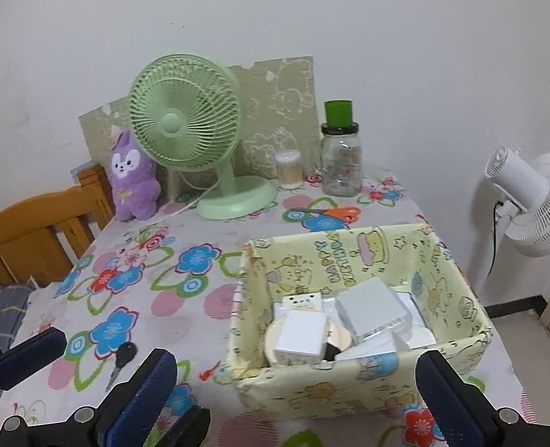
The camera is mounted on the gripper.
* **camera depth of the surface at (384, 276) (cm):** 30.9
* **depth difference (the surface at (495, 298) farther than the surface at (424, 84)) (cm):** 38.9
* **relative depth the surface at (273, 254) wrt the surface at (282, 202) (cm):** -28.4
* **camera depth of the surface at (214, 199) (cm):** 59.9
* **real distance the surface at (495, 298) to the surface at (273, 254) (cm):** 117.3
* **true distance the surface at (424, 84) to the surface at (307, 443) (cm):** 71.7
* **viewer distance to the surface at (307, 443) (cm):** 19.8
